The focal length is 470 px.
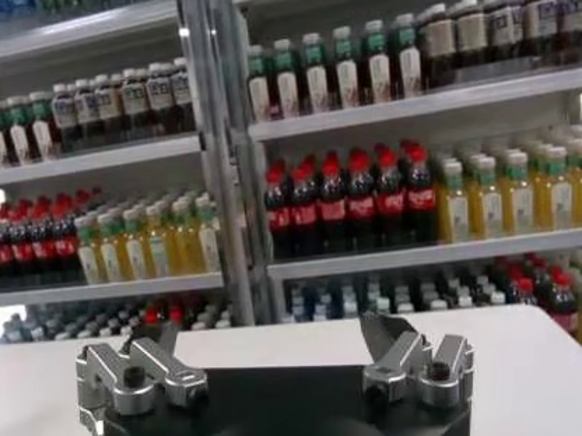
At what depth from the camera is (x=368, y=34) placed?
44.54 inches

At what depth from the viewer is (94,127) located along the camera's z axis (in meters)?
1.24

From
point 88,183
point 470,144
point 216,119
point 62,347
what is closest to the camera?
point 62,347

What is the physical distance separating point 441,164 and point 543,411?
0.83 m

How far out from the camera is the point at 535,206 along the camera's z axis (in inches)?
43.86

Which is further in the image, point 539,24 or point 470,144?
point 470,144

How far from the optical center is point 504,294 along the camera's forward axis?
3.825ft

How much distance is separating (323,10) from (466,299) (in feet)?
2.93

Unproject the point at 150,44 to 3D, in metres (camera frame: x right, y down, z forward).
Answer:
(-0.433, -0.534, 1.402)

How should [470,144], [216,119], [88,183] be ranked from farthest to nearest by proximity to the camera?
1. [88,183]
2. [470,144]
3. [216,119]

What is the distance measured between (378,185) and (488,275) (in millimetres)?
427

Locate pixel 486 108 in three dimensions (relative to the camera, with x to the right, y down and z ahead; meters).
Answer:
(0.573, -0.323, 1.411)

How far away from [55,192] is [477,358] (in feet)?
4.99

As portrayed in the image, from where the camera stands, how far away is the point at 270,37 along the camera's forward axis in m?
1.40

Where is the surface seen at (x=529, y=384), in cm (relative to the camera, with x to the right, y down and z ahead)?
(22.5, 15.8, 44.9)

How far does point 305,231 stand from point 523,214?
0.51 m

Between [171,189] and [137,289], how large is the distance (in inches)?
16.25

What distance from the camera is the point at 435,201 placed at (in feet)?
3.87

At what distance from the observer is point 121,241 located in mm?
1249

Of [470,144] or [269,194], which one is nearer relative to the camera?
[269,194]

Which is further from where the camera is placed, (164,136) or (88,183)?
(88,183)

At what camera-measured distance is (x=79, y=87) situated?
1.22 metres

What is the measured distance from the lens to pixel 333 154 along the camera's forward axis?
4.510 feet
